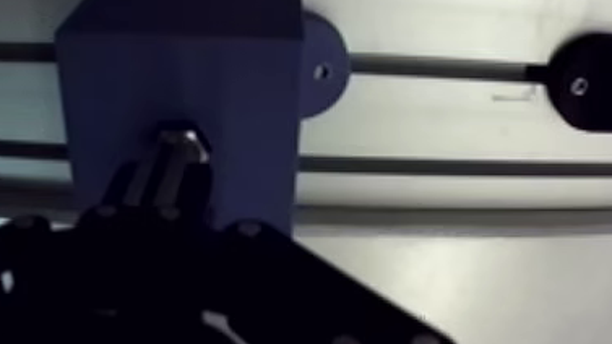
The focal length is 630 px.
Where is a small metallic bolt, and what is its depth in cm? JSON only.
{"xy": [426, 341], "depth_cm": 9.7}
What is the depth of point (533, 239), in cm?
28.9
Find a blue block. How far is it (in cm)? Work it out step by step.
Pixel: (179, 41)
Opposite edges: (61, 93), (300, 102)
Apparent size = √((300 - 61)² + (102 - 93)²) = 239 px
True size ≈ 7.3 cm
Depth = focal length · true size / apparent size = 630 · 7.3 / 239 = 19.2 cm
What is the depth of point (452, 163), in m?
0.285
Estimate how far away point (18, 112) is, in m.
0.265
